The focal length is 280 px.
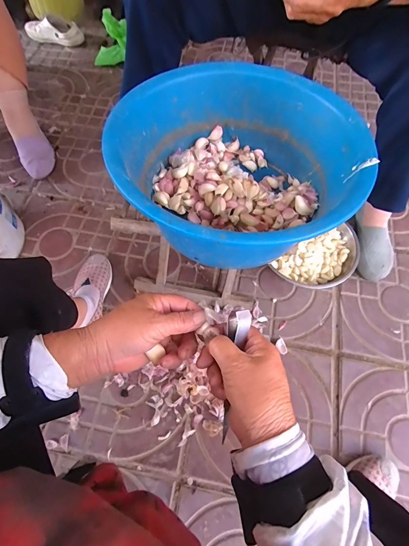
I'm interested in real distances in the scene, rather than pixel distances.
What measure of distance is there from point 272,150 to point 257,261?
0.804ft

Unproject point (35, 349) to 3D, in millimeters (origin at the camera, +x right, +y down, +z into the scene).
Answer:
(-142, 65, 238)

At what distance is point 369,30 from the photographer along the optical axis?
55.7 centimetres

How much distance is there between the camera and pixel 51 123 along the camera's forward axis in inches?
38.02

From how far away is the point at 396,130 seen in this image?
560 millimetres

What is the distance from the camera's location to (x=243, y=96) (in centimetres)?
48.5

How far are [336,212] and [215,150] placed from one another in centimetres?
29.0

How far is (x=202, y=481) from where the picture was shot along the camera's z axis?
0.571m

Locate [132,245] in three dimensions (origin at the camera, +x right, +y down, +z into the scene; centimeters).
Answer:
(-20.0, -7.5, 78.9)

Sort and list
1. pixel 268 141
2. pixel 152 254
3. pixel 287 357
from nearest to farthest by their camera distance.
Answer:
pixel 268 141
pixel 287 357
pixel 152 254

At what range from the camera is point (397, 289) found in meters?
0.730

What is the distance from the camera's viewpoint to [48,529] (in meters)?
0.196

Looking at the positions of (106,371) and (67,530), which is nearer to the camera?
(67,530)

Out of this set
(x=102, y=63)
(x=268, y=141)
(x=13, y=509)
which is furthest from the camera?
(x=102, y=63)

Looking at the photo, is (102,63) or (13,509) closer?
(13,509)

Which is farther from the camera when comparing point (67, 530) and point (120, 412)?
point (120, 412)

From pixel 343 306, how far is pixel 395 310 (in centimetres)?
12.7

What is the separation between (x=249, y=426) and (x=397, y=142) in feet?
2.062

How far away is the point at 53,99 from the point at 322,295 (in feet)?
3.606

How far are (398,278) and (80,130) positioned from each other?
3.537ft

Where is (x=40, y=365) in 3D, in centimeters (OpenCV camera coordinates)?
(-13.6, 7.7, 23.3)

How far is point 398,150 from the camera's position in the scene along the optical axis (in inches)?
22.72

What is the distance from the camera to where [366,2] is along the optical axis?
1.361 feet
